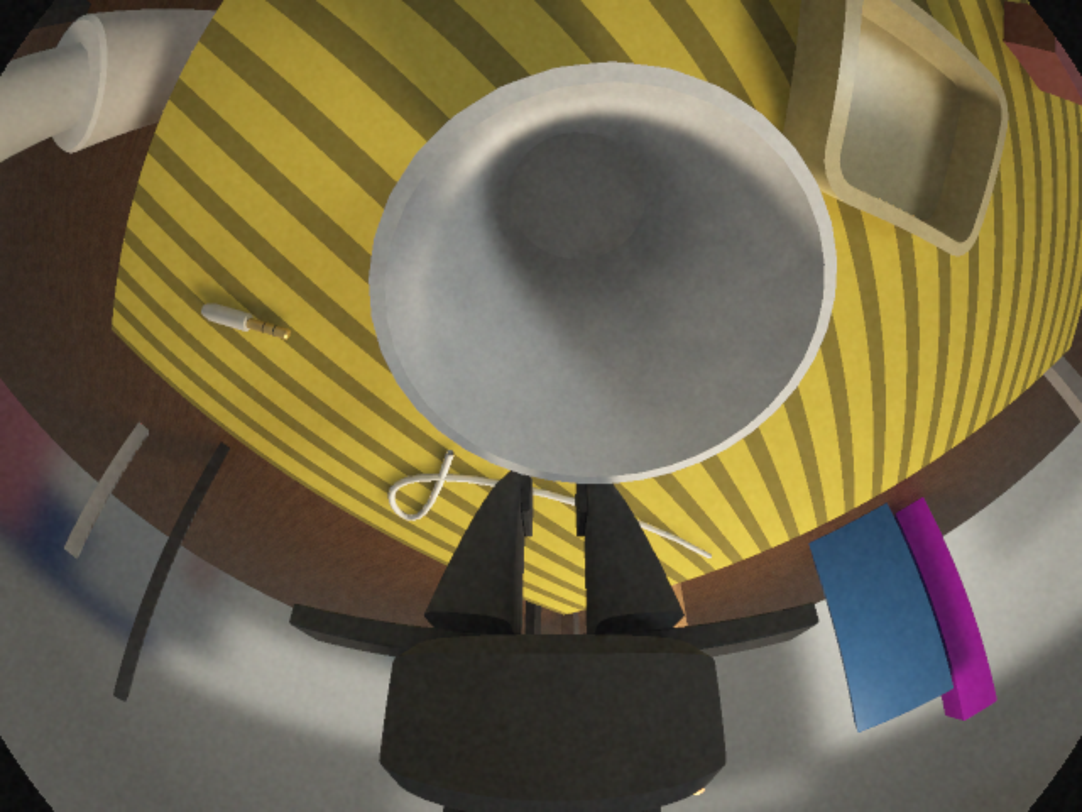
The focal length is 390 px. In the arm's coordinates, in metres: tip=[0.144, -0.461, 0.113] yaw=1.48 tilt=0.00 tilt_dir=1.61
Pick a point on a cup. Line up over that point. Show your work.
Cup: at (602, 273)
Going straight down, the gripper lands at: (552, 309)
Error right in the image ≈ 0.022 m
Error up in the image ≈ 0.027 m
Image right, in the arm's axes = (cos(yaw), sin(yaw)) = (cos(1.48), sin(1.48)) = (0.091, 0.996)
Image up, in the arm's axes = (-sin(yaw), cos(yaw)) = (-0.996, 0.091)
Move = error right · image right + error up · image up = 0.022 · (0.091, 0.996) + 0.027 · (-0.996, 0.091) = (-0.025, 0.024) m
New position = tip + move = (0.144, -0.461) + (-0.025, 0.024) = (0.119, -0.437) m
Length of the move = √((-0.025)² + 0.024²) = 0.035 m
Lined up before the move (within 0.02 m)? 0.035 ≥ 0.02, so no
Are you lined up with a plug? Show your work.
Plug: at (242, 320)
Going straight down, the gripper lands at: (552, 309)
Error right in the image ≈ -0.176 m
Error up in the image ≈ 0.014 m (measured parallel to the ground, though from here the point appears below the landing spot)
Image right, in the arm's axes = (cos(yaw), sin(yaw)) = (cos(1.48), sin(1.48)) = (0.091, 0.996)
Image up, in the arm's axes = (-sin(yaw), cos(yaw)) = (-0.996, 0.091)
Move = error right · image right + error up · image up = -0.176 · (0.091, 0.996) + 0.014 · (-0.996, 0.091) = (-0.030, -0.174) m
New position = tip + move = (0.144, -0.461) + (-0.030, -0.174) = (0.114, -0.635) m
Length of the move = √((-0.030)² + (-0.174)²) = 0.177 m
Lined up (within 0.02 m)? 0.177 ≥ 0.02, so no
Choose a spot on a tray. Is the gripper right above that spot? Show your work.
Tray: at (874, 137)
Going straight down, the gripper lands at: (552, 309)
Error right in the image ≈ 0.157 m
Error up in the image ≈ 0.109 m
Image right, in the arm's axes = (cos(yaw), sin(yaw)) = (cos(1.48), sin(1.48)) = (0.091, 0.996)
Image up, in the arm's axes = (-sin(yaw), cos(yaw)) = (-0.996, 0.091)
Move = error right · image right + error up · image up = 0.157 · (0.091, 0.996) + 0.109 · (-0.996, 0.091) = (-0.094, 0.166) m
New position = tip + move = (0.144, -0.461) + (-0.094, 0.166) = (0.050, -0.295) m
Length of the move = √((-0.094)² + 0.166²) = 0.191 m
Lined up (within 0.02 m)? 0.191 ≥ 0.02, so no
